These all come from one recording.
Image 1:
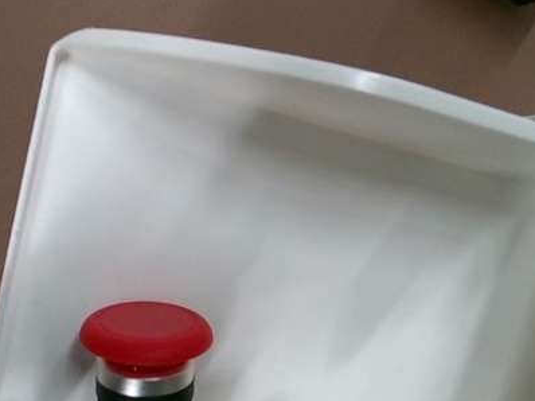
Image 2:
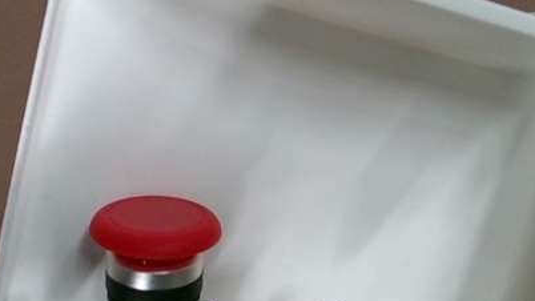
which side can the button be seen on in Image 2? left
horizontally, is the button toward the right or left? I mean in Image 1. left
